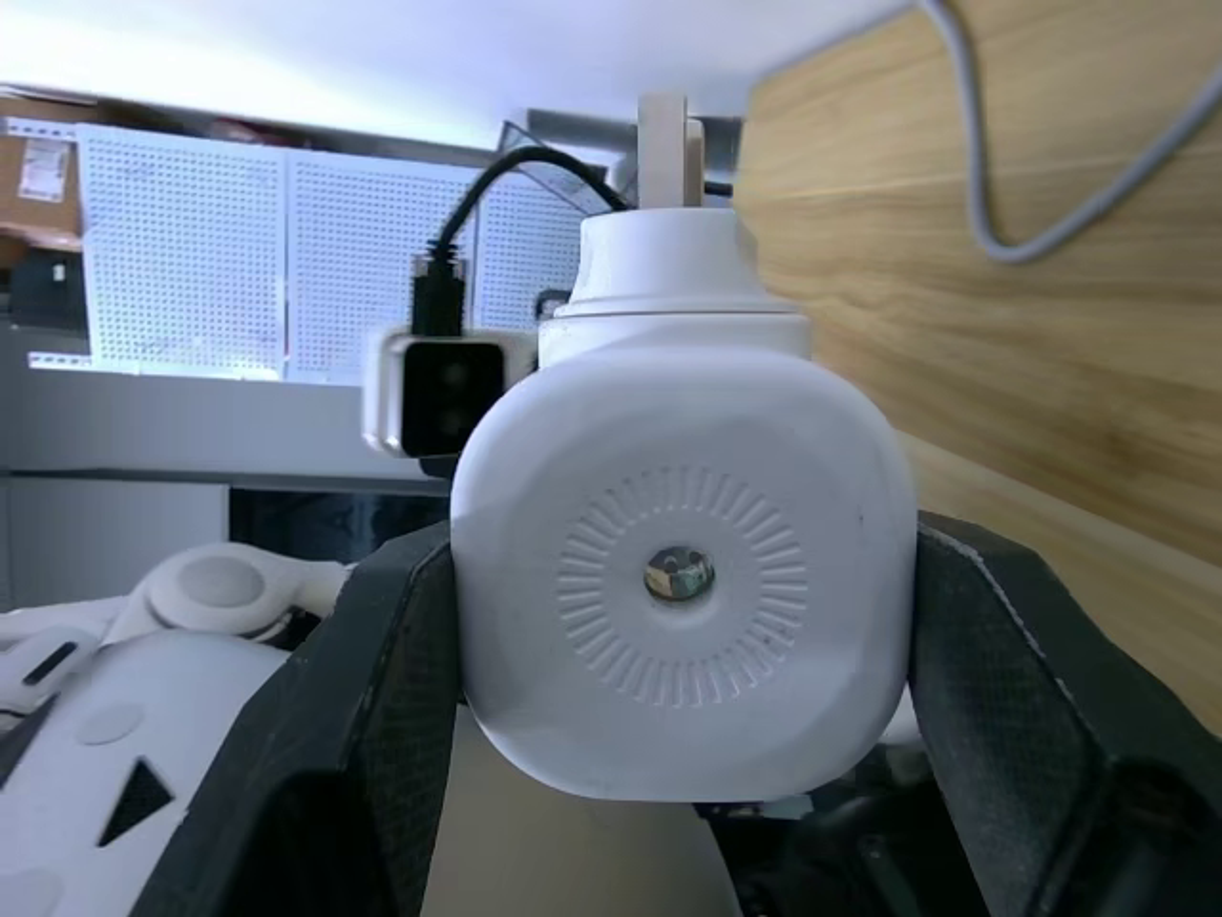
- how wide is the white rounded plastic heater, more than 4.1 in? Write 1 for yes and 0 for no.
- 0
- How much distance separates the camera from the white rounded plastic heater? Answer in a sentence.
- It's about 3.5 in away.
